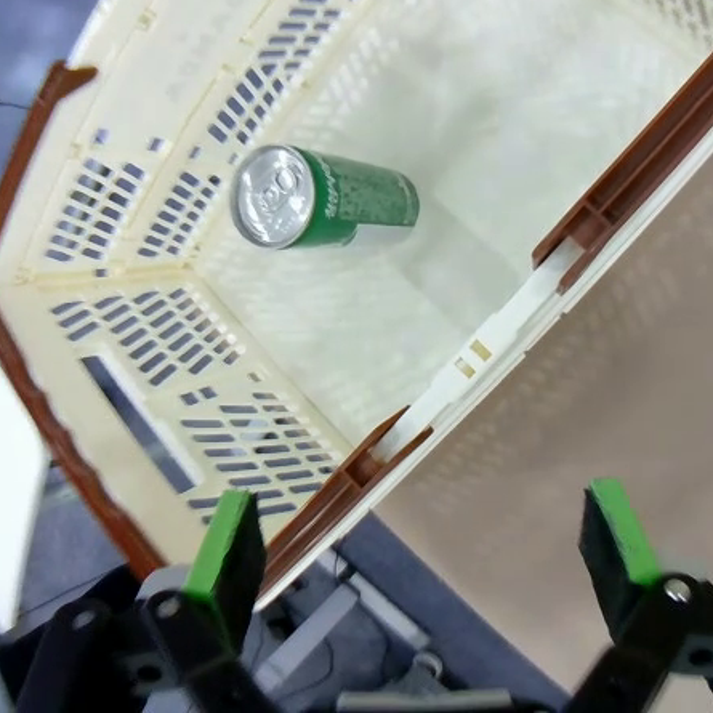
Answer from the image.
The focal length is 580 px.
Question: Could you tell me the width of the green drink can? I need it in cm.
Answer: 4.5

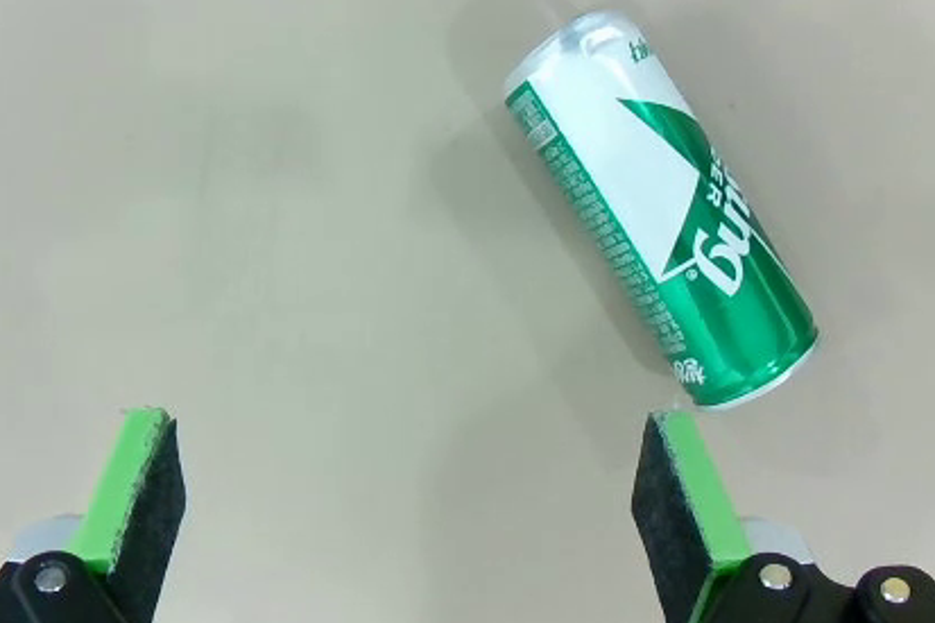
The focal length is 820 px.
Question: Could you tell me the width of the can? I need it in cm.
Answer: 4.8

